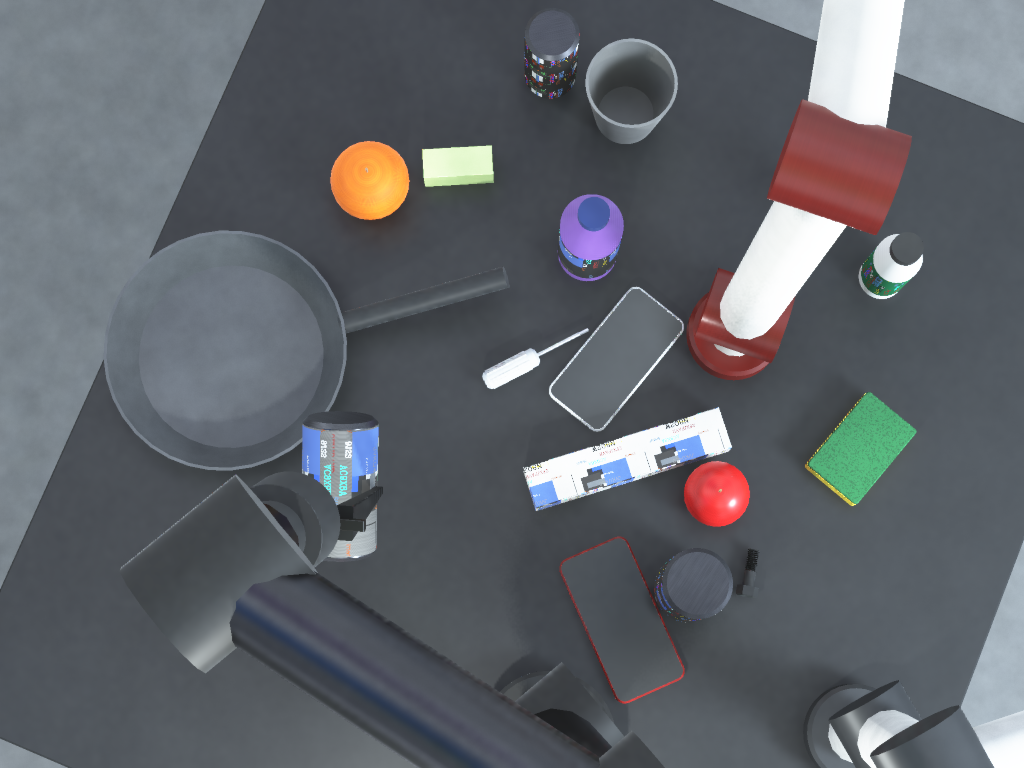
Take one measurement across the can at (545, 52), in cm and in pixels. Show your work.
Actual size ~ 5.0 cm
Edges: (525, 52), (577, 54)
Size in the image = sqrt((577 - 525)**2 + (54 - 52)**2) = 52 px
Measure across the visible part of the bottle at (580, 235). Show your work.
Actual size ~ 5.8 cm
Edges: (559, 231), (619, 243)
Size in the image = sqrt((619 - 559)**2 + (243 - 231)**2) = 61 px
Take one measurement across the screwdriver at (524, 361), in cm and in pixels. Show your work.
Actual size ~ 11.7 cm
Edges: (484, 381), (588, 330)
Size in the image = sqrt((588 - 484)**2 + (381 - 330)**2) = 116 px
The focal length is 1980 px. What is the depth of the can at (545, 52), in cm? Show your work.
Distance = focal length * actual size / size in the image = 1980 * 5.0 / 52 = 190.4 cm
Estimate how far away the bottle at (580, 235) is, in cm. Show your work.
Distance = focal length * actual size / size in the image = 1980 * 5.8 / 61 = 188.3 cm
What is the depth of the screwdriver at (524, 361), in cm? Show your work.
Distance = focal length * actual size / size in the image = 1980 * 11.7 / 116 = 199.7 cm
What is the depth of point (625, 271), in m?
2.003
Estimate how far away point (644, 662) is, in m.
1.938
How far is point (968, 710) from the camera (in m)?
2.829
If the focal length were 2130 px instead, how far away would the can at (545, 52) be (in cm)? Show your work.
Distance = focal length * actual size / size in the image = 2130 * 5.0 / 52 = 204.8 cm
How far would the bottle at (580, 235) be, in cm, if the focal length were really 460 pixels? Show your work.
Distance = focal length * actual size / size in the image = 460 * 5.8 / 61 = 43.7 cm
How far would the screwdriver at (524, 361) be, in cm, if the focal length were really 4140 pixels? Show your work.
Distance = focal length * actual size / size in the image = 4140 * 11.7 / 116 = 417.6 cm
